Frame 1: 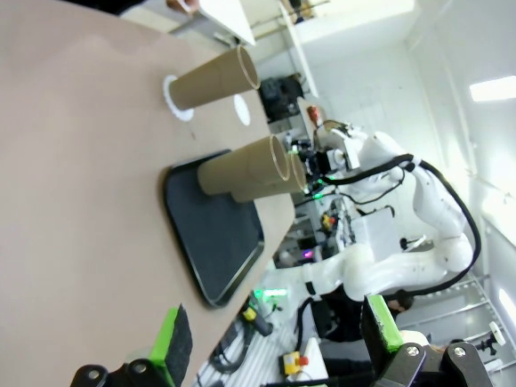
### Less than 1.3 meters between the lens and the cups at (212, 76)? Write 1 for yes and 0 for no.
1

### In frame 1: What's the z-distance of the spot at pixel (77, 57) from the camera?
around 0.38 meters

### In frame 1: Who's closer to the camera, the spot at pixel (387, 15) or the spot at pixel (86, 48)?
the spot at pixel (86, 48)

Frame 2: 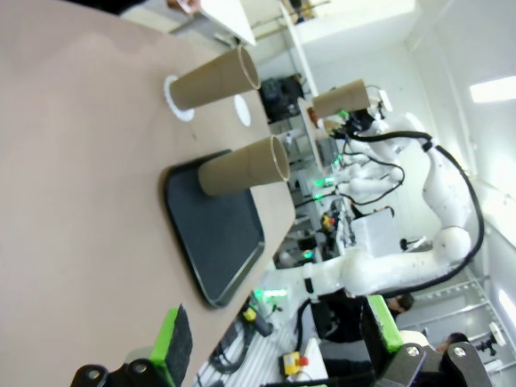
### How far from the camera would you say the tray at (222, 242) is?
around 0.64 meters

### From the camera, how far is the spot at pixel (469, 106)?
around 3.20 meters

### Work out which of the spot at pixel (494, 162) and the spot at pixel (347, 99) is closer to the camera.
the spot at pixel (347, 99)

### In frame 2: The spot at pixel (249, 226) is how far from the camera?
around 0.78 meters

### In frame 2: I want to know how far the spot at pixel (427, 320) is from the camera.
around 3.52 meters

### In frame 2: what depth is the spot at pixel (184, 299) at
around 0.48 meters

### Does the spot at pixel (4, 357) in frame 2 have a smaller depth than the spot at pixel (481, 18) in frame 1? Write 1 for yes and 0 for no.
1

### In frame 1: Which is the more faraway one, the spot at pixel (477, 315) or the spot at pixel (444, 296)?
the spot at pixel (444, 296)

